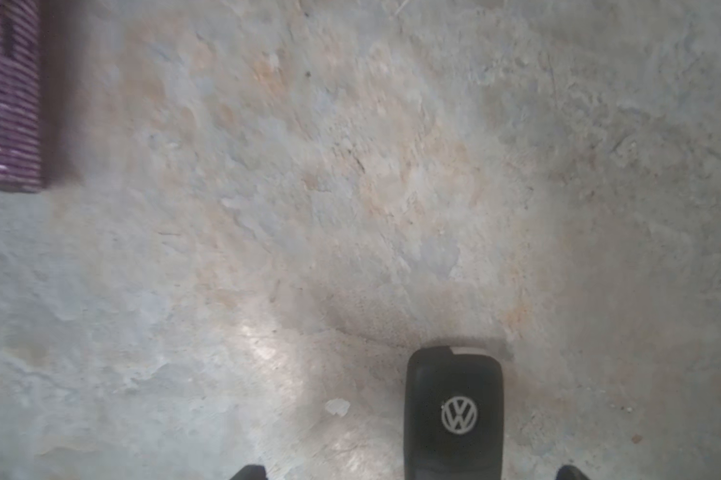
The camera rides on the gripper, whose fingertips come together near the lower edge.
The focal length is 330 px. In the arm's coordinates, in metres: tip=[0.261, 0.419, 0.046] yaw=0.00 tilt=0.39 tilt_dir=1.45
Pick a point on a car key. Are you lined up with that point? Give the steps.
Car key: at (453, 446)
Where the gripper would land: (408, 444)
Error right in the picture ≈ 0.015 m
Error up in the picture ≈ 0.000 m
Picture right, in the arm's axes = (cos(yaw), sin(yaw)) = (cos(0.00), sin(0.00)) = (1.000, 0.000)
Picture up, in the arm's axes = (-sin(yaw), cos(yaw)) = (0.000, 1.000)
Move = error right · picture right + error up · picture up = 0.015 · (1.000, 0.000) + 0.000 · (0.000, 1.000) = (0.015, 0.000) m
Target = tip + move = (0.261, 0.419) + (0.015, 0.000) = (0.276, 0.419) m
Distance to move = √(0.015² + 0.000²) = 0.015 m
Lined up (within 0.02 m)? 0.015 < 0.02, so yes
